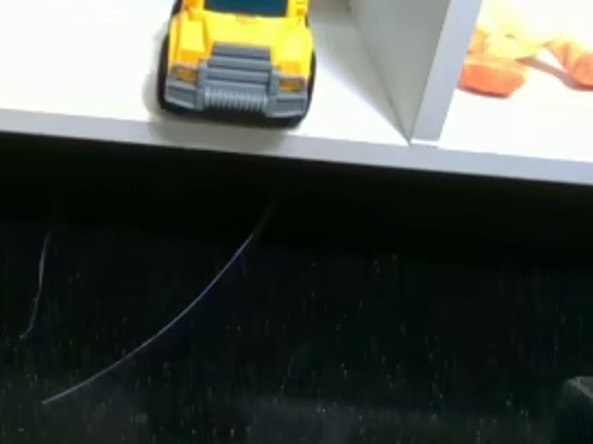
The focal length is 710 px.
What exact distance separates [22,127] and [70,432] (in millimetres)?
127

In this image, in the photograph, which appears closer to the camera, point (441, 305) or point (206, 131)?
point (206, 131)

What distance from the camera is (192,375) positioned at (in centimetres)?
30.6

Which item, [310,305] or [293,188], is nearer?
[310,305]

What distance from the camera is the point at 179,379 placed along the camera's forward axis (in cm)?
30.2

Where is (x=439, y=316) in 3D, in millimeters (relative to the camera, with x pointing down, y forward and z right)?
(47, 370, 68)

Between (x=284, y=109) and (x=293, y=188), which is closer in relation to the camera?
(x=284, y=109)

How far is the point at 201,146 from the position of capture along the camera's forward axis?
300 millimetres

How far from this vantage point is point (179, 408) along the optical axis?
289mm

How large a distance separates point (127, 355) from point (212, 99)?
0.12m

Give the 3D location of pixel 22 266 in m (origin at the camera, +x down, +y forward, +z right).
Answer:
(0.023, 0.340, -0.138)

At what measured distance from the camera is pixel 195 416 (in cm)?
28.7

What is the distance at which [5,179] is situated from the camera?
39.5cm

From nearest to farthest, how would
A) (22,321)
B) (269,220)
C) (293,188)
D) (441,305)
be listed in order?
(22,321)
(441,305)
(269,220)
(293,188)

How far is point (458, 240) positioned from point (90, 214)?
210 millimetres

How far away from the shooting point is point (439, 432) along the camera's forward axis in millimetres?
308

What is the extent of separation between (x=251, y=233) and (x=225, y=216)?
20mm

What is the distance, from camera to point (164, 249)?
373 millimetres

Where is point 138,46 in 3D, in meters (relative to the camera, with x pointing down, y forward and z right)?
(-0.088, 0.346, -0.080)

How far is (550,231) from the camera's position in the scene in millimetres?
449

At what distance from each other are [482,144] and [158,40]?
6.47 inches

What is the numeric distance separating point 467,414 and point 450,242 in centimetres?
12.6

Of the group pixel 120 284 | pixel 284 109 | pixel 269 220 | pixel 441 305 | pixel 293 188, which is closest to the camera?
pixel 284 109
